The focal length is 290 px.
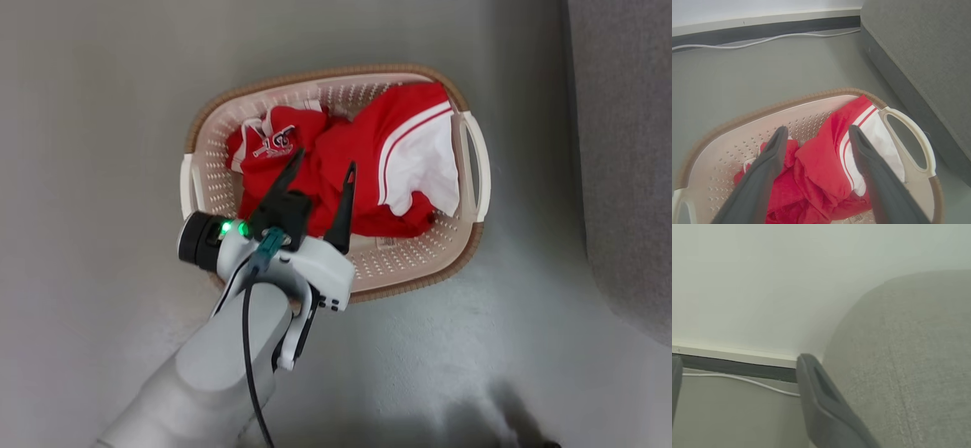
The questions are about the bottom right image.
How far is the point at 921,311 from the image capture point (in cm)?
25.4

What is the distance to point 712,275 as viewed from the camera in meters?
0.475

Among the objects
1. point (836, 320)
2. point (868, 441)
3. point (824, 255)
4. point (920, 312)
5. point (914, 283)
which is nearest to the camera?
point (868, 441)

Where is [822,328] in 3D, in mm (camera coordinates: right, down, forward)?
(0, -13, 551)

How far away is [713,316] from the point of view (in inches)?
21.01

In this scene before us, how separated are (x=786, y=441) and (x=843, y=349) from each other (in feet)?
1.009

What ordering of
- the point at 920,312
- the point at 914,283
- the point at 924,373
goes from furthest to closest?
the point at 914,283, the point at 920,312, the point at 924,373

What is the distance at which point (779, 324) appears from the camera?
54.6 cm

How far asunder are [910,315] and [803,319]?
0.992 feet

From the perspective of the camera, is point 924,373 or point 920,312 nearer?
point 924,373

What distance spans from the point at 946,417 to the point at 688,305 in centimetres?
48.1

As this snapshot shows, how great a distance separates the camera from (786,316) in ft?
1.750

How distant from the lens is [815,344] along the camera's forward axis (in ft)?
1.893

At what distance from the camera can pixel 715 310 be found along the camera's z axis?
52.6 cm

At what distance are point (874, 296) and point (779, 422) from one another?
0.342 meters

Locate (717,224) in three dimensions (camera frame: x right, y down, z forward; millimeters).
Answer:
(-157, -175, 418)

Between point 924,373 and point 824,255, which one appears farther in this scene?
point 824,255

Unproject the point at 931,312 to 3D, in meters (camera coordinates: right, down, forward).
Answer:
(0.081, -0.018, 0.251)

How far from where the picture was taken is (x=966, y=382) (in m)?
0.190

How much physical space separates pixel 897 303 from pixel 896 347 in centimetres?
6.0

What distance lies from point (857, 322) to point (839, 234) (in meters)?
0.196

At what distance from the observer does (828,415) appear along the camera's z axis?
3.32 inches

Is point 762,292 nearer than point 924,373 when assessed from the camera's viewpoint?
No
